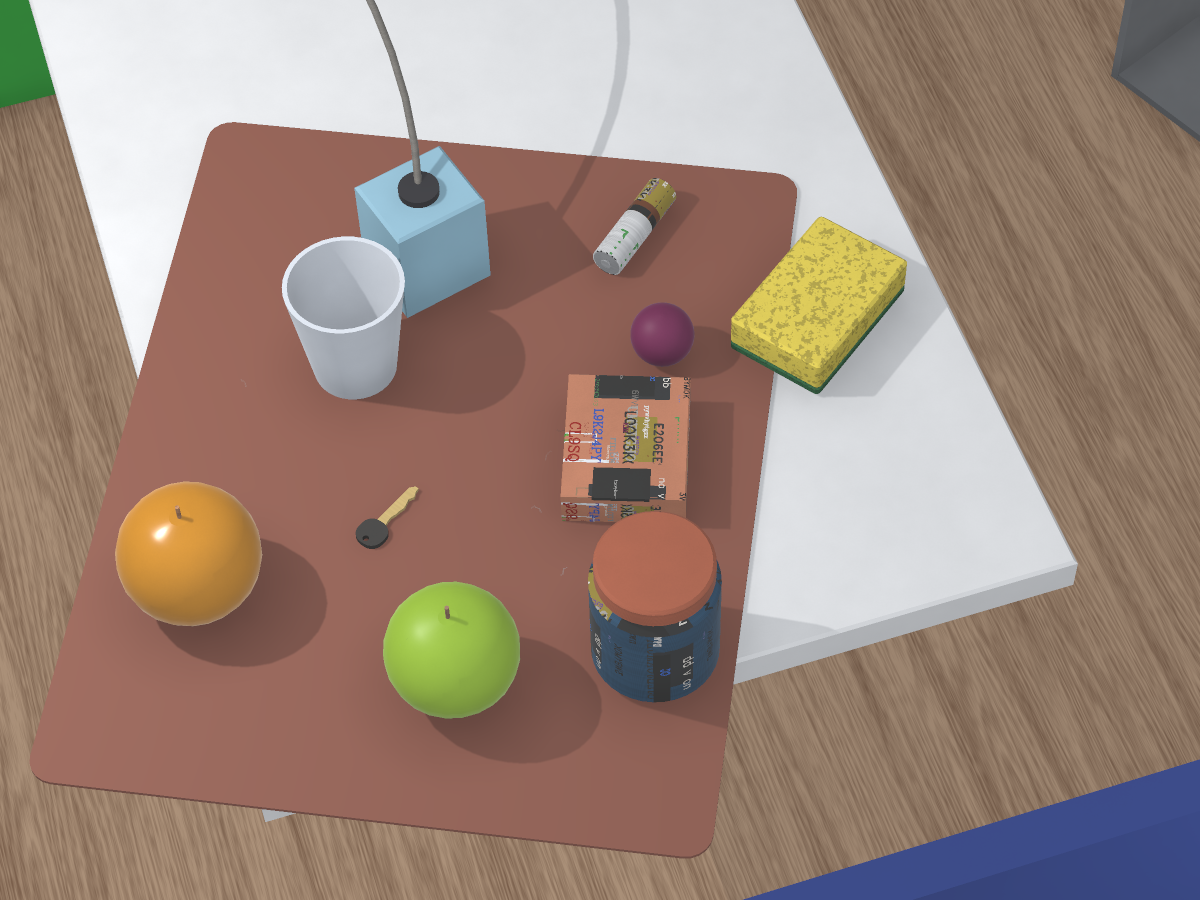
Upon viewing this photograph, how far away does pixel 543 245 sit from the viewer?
1834mm

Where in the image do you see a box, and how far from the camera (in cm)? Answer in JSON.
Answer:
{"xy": [625, 446], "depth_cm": 170.9}

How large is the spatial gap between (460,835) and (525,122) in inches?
32.84

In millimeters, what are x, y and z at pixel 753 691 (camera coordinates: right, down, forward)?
(139, 219, 2590)

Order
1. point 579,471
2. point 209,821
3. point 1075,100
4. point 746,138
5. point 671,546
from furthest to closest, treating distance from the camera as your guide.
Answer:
point 1075,100 > point 209,821 > point 746,138 > point 579,471 > point 671,546

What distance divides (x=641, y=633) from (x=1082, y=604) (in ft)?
3.754

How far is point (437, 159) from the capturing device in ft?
5.821

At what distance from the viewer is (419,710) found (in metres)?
1.614

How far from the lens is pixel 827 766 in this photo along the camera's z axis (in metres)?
2.545

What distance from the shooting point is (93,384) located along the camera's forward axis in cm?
280.2

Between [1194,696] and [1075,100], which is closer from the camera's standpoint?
[1194,696]

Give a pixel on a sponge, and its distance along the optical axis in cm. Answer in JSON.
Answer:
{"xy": [818, 304], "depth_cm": 176.4}

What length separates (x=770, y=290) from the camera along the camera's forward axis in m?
1.771

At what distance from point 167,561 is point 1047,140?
1.565 meters

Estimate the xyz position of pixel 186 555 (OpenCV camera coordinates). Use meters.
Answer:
(-0.235, 0.060, 1.617)

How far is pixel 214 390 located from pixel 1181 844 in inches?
33.21

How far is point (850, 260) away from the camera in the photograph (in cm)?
178.4

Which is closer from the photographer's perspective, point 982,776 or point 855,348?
point 855,348

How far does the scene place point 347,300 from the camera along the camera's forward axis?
177.0 centimetres
